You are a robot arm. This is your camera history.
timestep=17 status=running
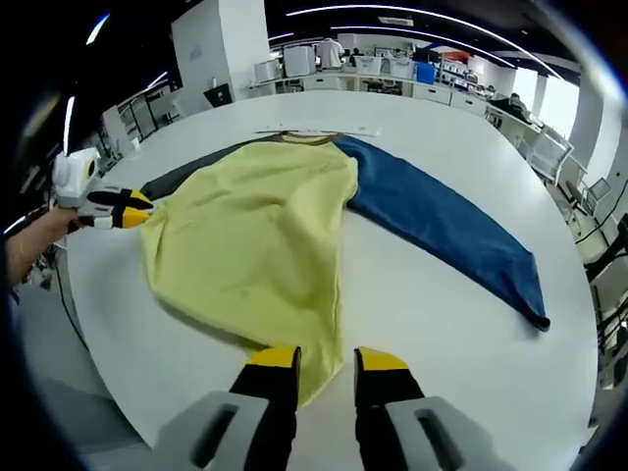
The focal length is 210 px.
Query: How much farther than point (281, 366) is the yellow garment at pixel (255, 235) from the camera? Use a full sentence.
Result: Relative to point (281, 366), the yellow garment at pixel (255, 235) is further back by 12.0 cm.
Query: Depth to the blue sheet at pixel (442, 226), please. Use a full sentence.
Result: From the lens, the blue sheet at pixel (442, 226) is about 19.7 cm away.
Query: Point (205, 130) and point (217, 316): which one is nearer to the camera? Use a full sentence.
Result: Of point (205, 130) and point (217, 316), the camera is closer to point (217, 316).
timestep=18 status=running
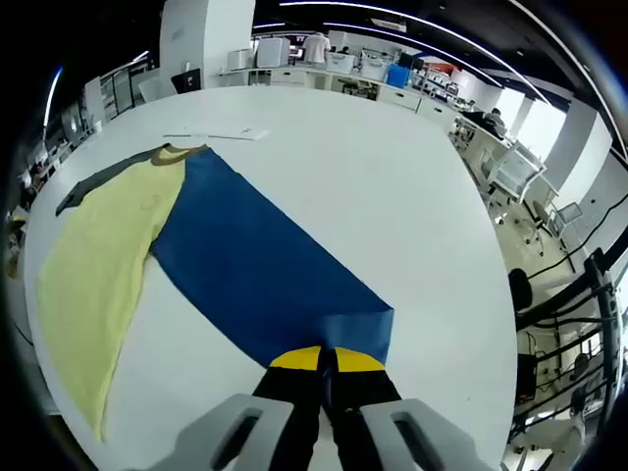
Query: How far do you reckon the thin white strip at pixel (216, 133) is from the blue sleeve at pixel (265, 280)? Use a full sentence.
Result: The direct distance between the thin white strip at pixel (216, 133) and the blue sleeve at pixel (265, 280) works out to 35.3 cm.
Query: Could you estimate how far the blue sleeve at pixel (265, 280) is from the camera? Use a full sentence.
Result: In camera coordinates, the blue sleeve at pixel (265, 280) has a depth of 16.5 cm.
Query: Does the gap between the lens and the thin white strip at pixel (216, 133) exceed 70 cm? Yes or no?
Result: No.
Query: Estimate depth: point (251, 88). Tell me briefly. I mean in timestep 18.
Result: The camera is separated from point (251, 88) by 63.5 cm.
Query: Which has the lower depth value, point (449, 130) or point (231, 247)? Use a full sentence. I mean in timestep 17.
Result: Of point (449, 130) and point (231, 247), nearest the camera position is point (231, 247).
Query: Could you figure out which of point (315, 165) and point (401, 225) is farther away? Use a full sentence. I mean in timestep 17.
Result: As for point (315, 165) and point (401, 225), the farther away is point (315, 165).
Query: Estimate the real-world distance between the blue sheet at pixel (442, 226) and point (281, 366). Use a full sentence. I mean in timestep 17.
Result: The distance separating the blue sheet at pixel (442, 226) and point (281, 366) is roughly 20.2 cm.
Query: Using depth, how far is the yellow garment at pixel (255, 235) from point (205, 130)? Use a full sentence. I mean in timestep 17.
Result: The yellow garment at pixel (255, 235) and point (205, 130) are 65.9 cm apart.
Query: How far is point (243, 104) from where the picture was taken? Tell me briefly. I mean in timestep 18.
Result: The distance from the camera to point (243, 104) is 46.9 cm.
